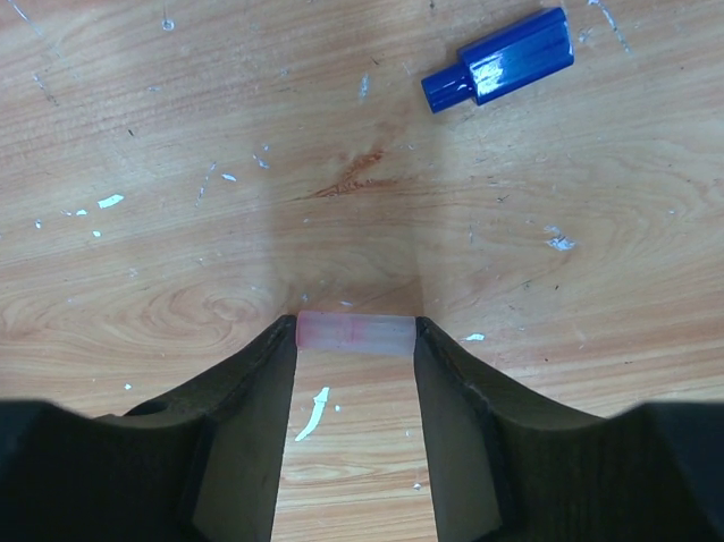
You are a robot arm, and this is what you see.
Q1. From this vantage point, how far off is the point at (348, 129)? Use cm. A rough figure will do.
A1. It's roughly 12 cm from the lens.

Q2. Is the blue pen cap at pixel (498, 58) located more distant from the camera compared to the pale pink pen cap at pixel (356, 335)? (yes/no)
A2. No.

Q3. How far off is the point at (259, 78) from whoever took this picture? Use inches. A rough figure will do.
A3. Its depth is about 4 in.

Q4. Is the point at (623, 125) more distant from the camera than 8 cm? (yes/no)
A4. Yes.

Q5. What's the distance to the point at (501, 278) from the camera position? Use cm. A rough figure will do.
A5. Somewhere near 14 cm.

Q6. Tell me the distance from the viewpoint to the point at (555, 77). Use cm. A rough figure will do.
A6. About 11 cm.

